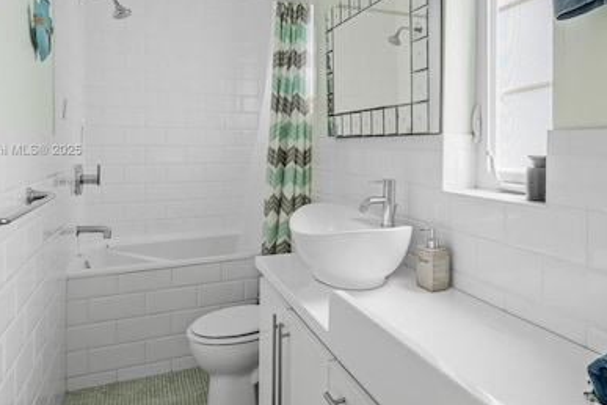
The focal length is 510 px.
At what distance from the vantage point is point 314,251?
158cm

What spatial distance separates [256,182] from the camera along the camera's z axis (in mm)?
3566

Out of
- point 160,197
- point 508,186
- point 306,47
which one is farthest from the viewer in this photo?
point 160,197

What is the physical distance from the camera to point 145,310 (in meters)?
3.03

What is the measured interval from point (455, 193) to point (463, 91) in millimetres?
357

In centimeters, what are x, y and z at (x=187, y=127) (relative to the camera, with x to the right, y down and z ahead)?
(-85, -57, 396)

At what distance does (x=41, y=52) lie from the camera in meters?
2.05

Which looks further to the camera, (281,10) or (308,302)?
(281,10)

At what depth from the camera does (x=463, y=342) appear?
1117 millimetres

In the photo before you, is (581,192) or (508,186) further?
(508,186)

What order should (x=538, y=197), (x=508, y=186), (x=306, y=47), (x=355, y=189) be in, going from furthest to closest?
(x=306, y=47) → (x=355, y=189) → (x=508, y=186) → (x=538, y=197)

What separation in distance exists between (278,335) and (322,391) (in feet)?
1.50

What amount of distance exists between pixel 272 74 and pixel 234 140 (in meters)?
1.13

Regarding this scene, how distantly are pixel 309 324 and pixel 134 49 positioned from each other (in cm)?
295

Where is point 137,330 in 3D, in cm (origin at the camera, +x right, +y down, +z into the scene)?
(-88, 68, 302)

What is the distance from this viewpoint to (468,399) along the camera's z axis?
77 centimetres

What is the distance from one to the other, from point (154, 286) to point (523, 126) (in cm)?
227

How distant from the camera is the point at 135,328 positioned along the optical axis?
9.92 ft

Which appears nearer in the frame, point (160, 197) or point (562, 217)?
point (562, 217)

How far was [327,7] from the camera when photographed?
2629mm

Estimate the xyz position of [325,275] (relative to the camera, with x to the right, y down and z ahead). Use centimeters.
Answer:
(8, 23, 163)

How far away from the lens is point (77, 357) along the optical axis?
9.69ft

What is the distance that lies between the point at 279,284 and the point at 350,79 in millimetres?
1042
